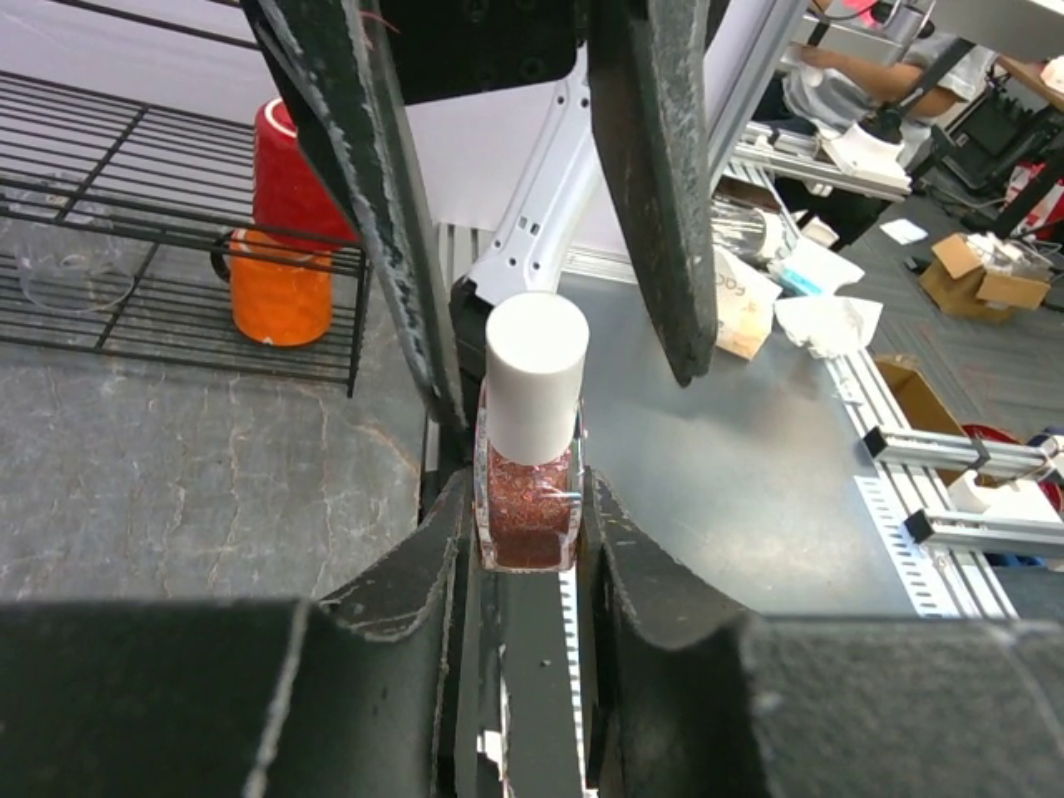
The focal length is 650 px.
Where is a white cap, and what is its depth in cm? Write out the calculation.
Position in the image: (537, 331)
Edge pixels: (486, 379), (581, 379)
Span in pixels = 581 - 486 = 95 px
Real span ≈ 1.5 cm
Distance = focal length * real span / span in pixels = 650 * 1.5 / 95 = 10.3 cm
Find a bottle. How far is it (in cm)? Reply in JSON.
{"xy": [529, 424], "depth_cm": 10.7}
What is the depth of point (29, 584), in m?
0.423
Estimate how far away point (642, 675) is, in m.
0.071
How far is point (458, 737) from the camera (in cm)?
10.4
